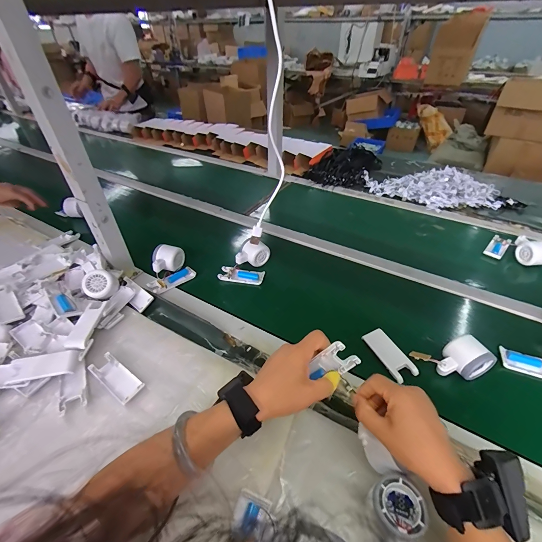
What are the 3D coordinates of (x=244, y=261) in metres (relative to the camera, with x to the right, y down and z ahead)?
(-0.063, -0.022, 0.676)

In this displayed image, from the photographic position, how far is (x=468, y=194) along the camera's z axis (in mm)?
919

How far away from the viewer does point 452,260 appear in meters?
0.76

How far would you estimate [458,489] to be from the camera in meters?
0.27

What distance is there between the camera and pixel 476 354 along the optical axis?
453 mm

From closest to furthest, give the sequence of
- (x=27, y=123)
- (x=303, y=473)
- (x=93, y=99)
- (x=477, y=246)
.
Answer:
(x=303, y=473) → (x=477, y=246) → (x=27, y=123) → (x=93, y=99)

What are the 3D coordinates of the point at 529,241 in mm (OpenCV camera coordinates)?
(627, -71, 696)

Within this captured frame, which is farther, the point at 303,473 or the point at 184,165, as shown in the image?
the point at 184,165

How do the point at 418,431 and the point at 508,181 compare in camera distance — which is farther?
the point at 508,181

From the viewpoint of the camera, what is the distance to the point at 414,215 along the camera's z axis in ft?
2.93

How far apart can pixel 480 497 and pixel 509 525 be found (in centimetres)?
5.1

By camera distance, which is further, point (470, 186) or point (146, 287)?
point (470, 186)

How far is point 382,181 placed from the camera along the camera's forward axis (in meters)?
1.02

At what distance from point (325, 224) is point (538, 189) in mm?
836

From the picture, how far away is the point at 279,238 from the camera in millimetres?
744

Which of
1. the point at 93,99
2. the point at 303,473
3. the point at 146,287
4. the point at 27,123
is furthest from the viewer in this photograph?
the point at 93,99

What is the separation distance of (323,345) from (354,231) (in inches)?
22.31

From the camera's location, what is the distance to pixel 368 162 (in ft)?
3.87

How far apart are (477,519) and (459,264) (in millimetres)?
628

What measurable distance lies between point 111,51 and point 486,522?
2562mm

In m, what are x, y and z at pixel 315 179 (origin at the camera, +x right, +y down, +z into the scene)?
(0.162, -0.337, 1.057)

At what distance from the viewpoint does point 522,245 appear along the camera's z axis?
0.70m

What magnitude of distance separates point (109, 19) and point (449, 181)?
77.41 inches
